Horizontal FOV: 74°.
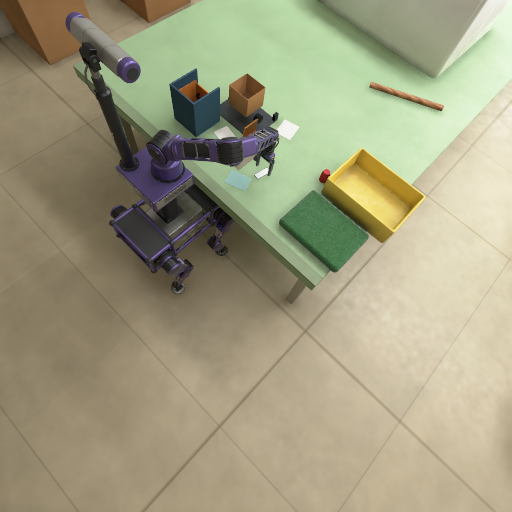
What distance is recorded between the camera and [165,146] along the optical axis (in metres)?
1.37

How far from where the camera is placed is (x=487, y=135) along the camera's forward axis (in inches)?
126.77

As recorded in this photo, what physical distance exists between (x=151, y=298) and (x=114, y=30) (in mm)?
2709

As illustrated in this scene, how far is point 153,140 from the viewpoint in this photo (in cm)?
140.1

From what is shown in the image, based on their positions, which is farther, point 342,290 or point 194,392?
point 342,290

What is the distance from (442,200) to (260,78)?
5.997 feet

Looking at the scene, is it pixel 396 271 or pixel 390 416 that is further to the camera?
pixel 396 271

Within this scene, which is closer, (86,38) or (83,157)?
(86,38)

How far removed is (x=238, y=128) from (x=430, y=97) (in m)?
1.28

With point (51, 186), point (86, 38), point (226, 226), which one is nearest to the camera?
point (86, 38)

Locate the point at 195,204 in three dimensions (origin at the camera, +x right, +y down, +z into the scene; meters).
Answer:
(-0.345, -0.294, 1.952)

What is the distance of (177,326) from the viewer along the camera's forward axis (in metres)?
2.25

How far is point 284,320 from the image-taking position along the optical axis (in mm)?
2337

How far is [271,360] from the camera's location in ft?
7.30

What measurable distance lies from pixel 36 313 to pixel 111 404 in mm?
769

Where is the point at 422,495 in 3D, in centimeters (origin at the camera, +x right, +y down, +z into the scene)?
(98.0, 140.9, 201.1)

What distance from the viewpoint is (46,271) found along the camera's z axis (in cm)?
230.6

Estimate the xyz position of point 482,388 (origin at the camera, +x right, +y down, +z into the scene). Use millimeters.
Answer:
(1518, 888, 2290)

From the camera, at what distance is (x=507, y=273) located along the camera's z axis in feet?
8.71

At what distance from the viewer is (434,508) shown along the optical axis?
6.533 ft

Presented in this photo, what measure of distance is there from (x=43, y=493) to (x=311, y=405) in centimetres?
155.9

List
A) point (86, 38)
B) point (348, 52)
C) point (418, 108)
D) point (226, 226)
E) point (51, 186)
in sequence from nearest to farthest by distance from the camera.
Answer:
point (86, 38) < point (226, 226) < point (418, 108) < point (348, 52) < point (51, 186)

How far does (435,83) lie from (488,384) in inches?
80.30
